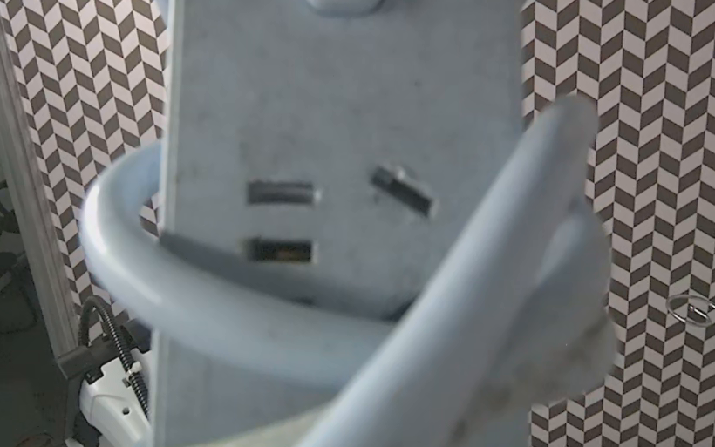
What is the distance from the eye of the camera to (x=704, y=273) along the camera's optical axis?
79.5cm

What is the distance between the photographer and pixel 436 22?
0.242 feet

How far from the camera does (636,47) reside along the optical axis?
0.70 m

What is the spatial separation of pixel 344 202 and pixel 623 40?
71.9 cm

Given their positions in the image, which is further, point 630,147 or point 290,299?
point 630,147

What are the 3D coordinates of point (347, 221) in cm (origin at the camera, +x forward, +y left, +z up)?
(7.2, 0.2, 0.0)

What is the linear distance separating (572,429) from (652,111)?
427 millimetres

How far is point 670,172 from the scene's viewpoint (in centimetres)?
74.9

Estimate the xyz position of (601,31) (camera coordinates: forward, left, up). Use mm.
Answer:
(694, -272, 207)

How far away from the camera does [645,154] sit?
742 millimetres

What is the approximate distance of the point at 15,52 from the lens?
0.73 meters

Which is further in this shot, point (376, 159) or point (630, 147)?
point (630, 147)

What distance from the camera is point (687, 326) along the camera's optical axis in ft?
2.70

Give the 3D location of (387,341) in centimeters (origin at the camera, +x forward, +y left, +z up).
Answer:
(6.7, -0.3, -1.2)

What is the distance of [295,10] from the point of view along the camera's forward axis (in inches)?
2.84

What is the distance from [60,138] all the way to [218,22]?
0.81 metres

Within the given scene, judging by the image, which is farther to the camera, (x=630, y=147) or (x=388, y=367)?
(x=630, y=147)

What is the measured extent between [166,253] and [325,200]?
0.02 metres

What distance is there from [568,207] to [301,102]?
3.4 centimetres

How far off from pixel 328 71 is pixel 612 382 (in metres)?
0.89

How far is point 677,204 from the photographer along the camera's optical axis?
2.506 feet
